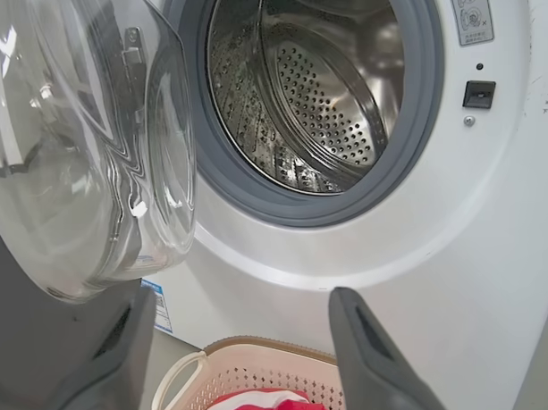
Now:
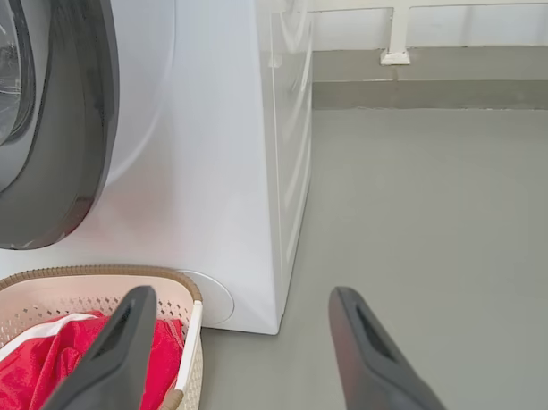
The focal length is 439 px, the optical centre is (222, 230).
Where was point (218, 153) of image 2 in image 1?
[498, 290]
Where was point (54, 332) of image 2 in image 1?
[270, 405]
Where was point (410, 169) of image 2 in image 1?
out of view
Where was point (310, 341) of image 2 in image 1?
out of view
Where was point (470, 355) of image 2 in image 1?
out of view
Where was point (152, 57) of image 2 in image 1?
[455, 187]
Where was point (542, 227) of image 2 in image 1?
out of view
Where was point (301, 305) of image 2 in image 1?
out of view
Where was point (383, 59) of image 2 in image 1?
out of view
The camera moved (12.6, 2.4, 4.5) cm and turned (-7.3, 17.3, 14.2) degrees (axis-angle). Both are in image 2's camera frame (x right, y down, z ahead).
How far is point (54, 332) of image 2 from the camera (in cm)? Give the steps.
In image 1: (270, 405)
Lens distortion: small
Corrected for the turn = (270, 405) rotated by (7.3, -17.3, -14.2) degrees = (172, 343)
Disparity in x = 172 - 54 = 118 px
Pixels from centre = 172 - 222 = -50 px
Depth = (focal length * move right - pixels from centre * move ahead) / disparity = (439 * 12.6 - (-50) * 4.5) / 118 = (5531.4 - (-225)) / 118 = 5756.4 / 118 = 48.8 cm
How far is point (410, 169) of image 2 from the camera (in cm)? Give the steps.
In image 1: out of view, so can't triangulate
Depth by eye ~ 86.7 cm
